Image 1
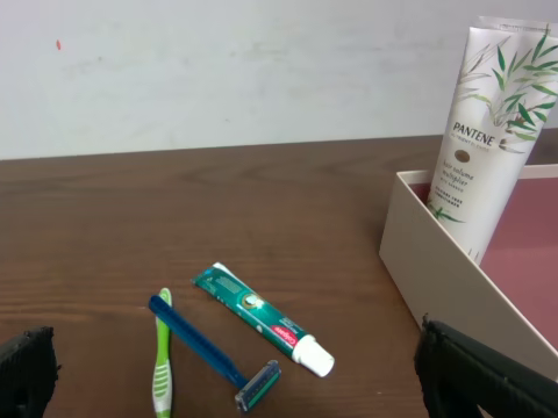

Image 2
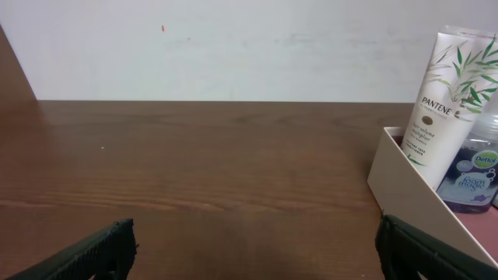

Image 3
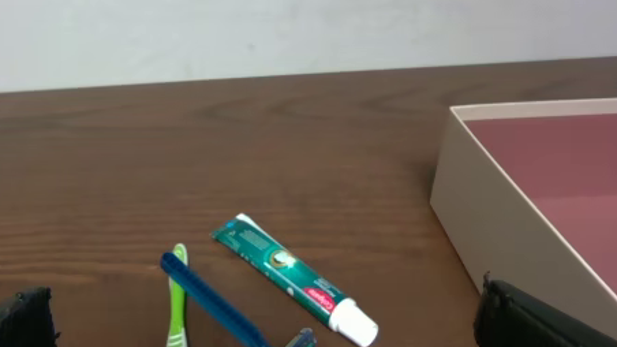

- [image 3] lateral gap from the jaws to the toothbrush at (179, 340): 4.4 cm to the left
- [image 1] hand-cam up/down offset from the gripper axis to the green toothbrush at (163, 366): 13.8 cm down
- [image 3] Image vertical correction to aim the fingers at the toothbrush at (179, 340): down
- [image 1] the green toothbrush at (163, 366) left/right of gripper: left
